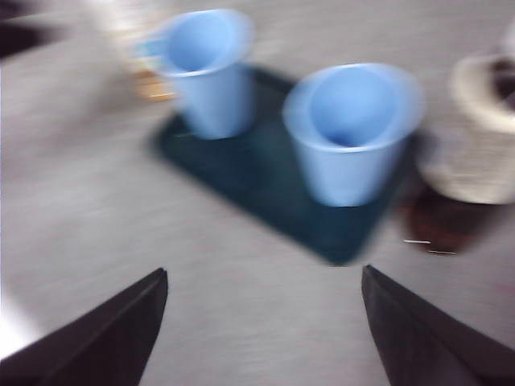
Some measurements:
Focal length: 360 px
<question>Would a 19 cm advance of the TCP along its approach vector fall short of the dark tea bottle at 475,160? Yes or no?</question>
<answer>no</answer>
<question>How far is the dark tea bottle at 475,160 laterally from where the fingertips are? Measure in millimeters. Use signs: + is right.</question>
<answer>116</answer>
